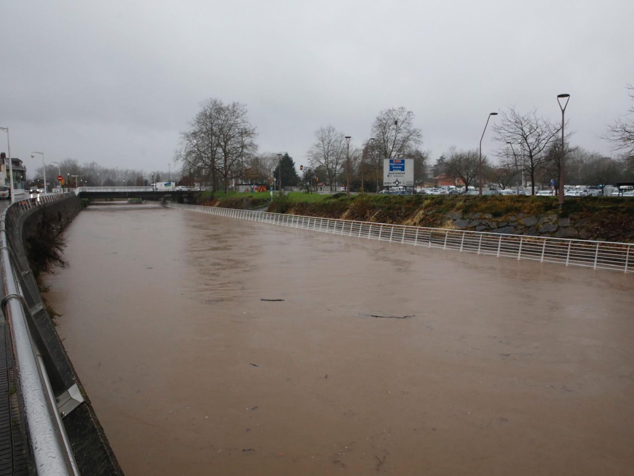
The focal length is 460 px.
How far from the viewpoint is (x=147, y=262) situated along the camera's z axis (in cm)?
2191

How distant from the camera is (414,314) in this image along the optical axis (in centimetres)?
1258

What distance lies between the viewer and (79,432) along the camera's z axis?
4.22 metres

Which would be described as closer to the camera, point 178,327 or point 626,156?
point 178,327

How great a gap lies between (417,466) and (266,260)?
1735 centimetres

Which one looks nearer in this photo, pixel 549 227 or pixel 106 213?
pixel 549 227

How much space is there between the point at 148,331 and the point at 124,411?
4081 mm

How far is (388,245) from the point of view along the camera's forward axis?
2789 centimetres

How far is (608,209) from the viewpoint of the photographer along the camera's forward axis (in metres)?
24.2

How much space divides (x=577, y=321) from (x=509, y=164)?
2047 inches

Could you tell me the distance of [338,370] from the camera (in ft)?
28.4

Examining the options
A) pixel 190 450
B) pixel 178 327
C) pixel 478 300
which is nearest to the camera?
pixel 190 450

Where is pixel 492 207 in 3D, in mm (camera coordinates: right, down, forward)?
(11301, -1936, 29871)

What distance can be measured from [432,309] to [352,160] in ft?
217

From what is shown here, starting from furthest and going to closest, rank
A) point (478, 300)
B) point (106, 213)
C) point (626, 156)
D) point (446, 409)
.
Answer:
point (106, 213), point (626, 156), point (478, 300), point (446, 409)

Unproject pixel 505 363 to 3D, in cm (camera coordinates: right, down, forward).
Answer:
(364, 242, 894)

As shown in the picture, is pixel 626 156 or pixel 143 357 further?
pixel 626 156

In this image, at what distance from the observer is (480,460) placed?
5.92 m

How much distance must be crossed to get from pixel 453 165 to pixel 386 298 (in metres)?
63.4

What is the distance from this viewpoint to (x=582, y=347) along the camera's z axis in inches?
394

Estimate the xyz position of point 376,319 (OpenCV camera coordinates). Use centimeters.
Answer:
(154, 211, 1201)

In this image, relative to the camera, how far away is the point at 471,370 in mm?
8671

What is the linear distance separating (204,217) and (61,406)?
55855 millimetres
